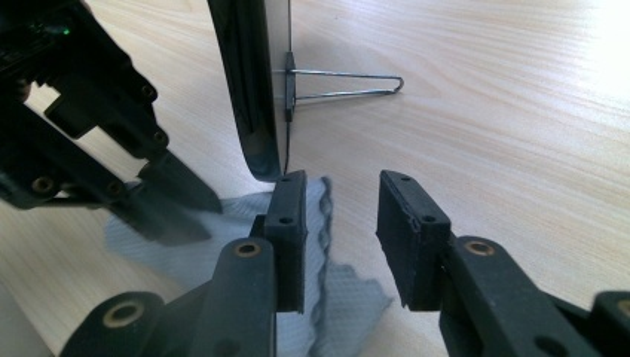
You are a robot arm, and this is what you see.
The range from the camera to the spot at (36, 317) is 17.0 cm.
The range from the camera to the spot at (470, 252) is 6.9 cm.
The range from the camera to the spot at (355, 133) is 19.9 cm.
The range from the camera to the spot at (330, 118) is 20.8 cm.
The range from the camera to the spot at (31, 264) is 18.7 cm.
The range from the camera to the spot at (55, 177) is 11.1 cm.
